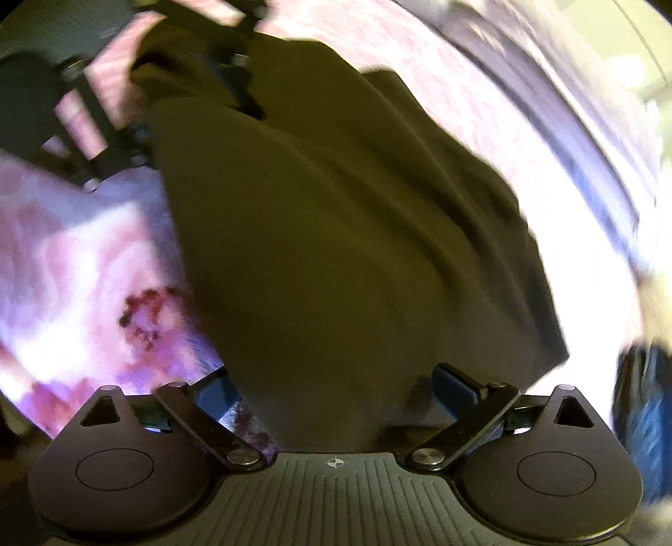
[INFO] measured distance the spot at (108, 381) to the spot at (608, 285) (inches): 31
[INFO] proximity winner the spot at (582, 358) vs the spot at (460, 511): spot at (460, 511)
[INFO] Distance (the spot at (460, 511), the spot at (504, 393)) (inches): 2
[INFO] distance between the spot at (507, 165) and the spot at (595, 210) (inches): 21
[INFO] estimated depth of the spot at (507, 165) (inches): 14
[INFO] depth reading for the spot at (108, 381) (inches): 5
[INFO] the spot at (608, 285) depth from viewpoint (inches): 19
